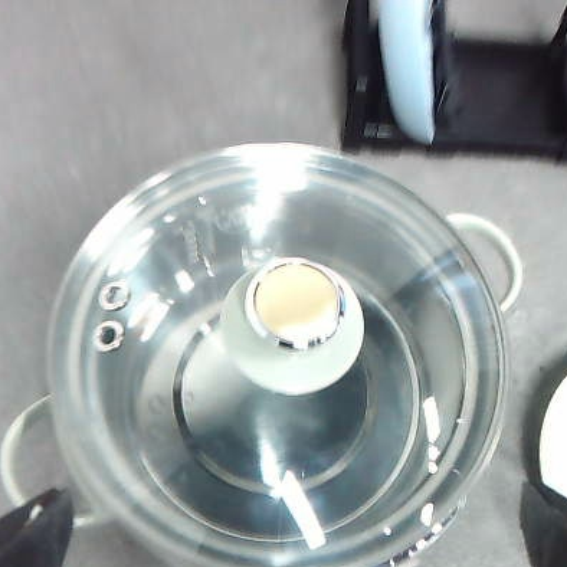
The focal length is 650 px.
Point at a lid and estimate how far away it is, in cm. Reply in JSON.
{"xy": [278, 344], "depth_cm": 29.4}
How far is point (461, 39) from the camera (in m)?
0.60
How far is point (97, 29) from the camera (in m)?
0.59
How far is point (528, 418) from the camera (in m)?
0.50
